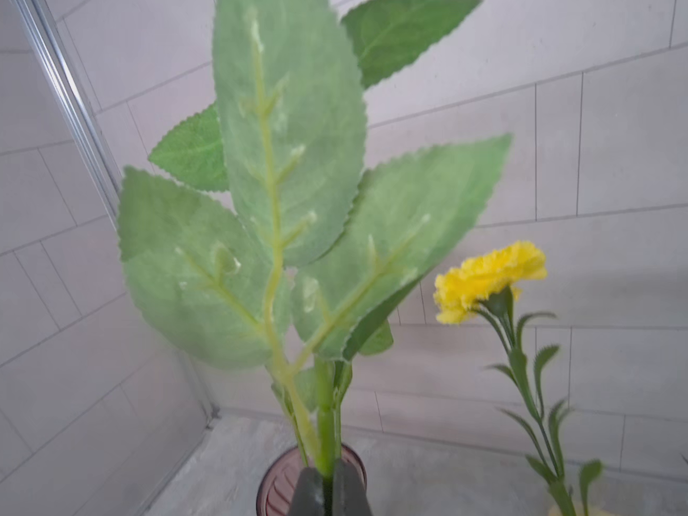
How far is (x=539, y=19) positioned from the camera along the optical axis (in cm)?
33.4

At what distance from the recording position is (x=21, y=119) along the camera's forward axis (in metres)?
0.525

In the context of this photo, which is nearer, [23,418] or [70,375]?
[23,418]

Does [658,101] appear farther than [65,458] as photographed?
No

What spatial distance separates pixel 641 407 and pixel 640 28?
39.0 cm

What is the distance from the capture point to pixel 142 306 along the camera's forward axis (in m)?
0.083

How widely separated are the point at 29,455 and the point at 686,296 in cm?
87.7

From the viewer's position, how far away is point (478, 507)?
18.59 inches

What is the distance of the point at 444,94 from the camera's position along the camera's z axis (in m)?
0.385

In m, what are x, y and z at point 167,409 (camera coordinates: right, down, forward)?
(-0.370, 0.296, 0.715)

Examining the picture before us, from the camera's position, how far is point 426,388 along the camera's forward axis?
54.9cm

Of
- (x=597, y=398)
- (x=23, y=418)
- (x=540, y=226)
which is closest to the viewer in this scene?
(x=540, y=226)

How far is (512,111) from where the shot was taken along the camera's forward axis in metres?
0.369

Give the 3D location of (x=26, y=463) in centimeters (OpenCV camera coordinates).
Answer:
(-48.3, 29.0, 50.5)

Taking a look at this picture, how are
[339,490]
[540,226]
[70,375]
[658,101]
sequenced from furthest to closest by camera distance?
1. [70,375]
2. [540,226]
3. [658,101]
4. [339,490]

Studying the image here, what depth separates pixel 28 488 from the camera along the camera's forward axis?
0.502 meters

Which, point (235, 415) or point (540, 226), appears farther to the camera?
point (235, 415)

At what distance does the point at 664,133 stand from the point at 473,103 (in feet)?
0.546

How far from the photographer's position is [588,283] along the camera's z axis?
1.342 feet

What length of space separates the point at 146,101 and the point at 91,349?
15.86 inches

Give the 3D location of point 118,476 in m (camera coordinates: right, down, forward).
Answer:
(-0.414, 0.373, 0.615)

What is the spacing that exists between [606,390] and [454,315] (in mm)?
340

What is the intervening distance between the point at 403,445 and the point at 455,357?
184 mm
